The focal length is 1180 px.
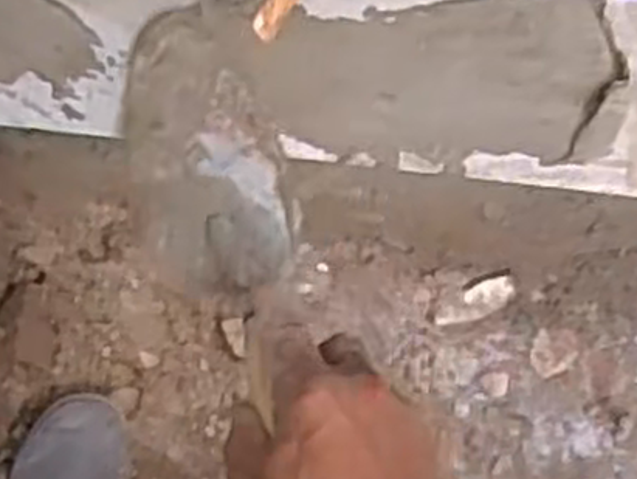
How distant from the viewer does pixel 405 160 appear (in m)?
0.59

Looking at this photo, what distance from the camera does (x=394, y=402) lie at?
46.5 centimetres

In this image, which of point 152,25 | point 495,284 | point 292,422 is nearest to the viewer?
point 292,422

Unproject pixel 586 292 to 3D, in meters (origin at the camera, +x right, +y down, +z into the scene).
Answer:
(0.245, 0.047, 1.091)

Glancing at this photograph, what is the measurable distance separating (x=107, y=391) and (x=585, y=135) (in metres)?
0.55

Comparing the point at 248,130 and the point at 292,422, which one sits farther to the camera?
the point at 248,130

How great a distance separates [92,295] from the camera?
1000 mm

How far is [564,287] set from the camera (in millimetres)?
1088

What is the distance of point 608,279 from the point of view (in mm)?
1088

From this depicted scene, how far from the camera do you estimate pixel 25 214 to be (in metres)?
0.97

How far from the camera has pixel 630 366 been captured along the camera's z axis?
3.681 feet

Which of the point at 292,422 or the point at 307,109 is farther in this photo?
the point at 307,109

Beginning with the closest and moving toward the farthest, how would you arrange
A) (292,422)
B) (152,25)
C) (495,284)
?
(292,422), (152,25), (495,284)

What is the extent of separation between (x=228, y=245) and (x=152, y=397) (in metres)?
0.48

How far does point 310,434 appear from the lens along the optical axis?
44.4 cm

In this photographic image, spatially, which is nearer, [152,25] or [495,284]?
[152,25]

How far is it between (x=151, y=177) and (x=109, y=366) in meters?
0.48

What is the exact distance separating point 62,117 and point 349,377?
20.5 centimetres

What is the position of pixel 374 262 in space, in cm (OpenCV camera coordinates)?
(4.9, 2.0, 104.2)

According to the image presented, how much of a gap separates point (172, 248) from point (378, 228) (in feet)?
1.58

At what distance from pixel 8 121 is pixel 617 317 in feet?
2.32

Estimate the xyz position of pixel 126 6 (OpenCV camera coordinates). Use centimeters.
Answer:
(-9.4, -11.4, 56.7)

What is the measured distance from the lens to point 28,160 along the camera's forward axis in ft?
3.13
